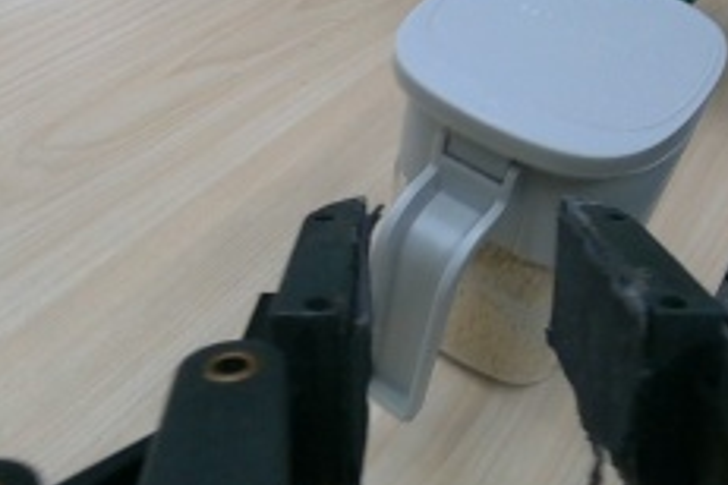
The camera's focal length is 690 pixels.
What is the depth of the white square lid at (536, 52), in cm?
17.1
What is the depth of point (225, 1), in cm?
37.7
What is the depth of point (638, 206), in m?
0.175
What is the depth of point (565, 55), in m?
0.171
